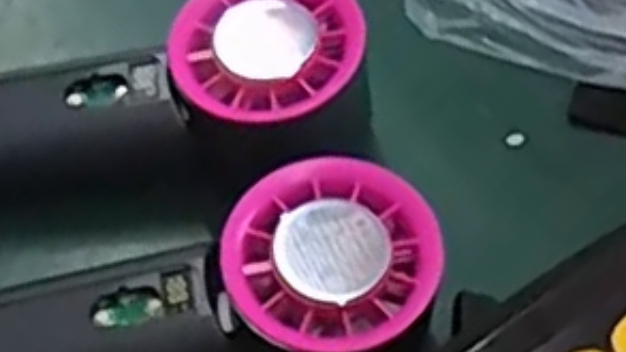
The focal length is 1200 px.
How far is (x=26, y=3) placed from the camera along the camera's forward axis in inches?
16.97

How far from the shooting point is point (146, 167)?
0.371m

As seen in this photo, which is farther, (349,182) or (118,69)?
(118,69)

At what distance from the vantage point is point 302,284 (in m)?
0.311

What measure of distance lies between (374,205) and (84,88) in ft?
0.329

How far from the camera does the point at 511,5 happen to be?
35.7 centimetres

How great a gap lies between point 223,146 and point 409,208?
0.242 feet

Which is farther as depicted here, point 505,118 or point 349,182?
point 505,118

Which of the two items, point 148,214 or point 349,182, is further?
point 148,214

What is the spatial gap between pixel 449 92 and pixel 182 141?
0.301ft

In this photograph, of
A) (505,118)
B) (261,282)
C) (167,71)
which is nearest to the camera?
(261,282)

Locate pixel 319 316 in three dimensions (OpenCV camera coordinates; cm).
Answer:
(0.2, 3.6, 31.2)

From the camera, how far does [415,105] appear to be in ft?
1.296

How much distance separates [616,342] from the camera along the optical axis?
0.263 meters

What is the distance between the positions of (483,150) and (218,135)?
90 mm

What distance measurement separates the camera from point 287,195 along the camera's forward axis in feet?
1.080

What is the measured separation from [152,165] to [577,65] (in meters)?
0.130

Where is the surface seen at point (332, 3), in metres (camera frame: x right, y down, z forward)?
(0.006, -0.052, 0.359)

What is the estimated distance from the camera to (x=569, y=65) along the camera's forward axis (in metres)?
0.343

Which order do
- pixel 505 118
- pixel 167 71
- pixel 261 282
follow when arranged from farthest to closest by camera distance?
pixel 505 118, pixel 167 71, pixel 261 282

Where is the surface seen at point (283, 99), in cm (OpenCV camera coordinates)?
(-0.9, -2.2, 34.3)

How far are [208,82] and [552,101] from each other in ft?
0.402

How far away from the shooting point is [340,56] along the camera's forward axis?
351 mm
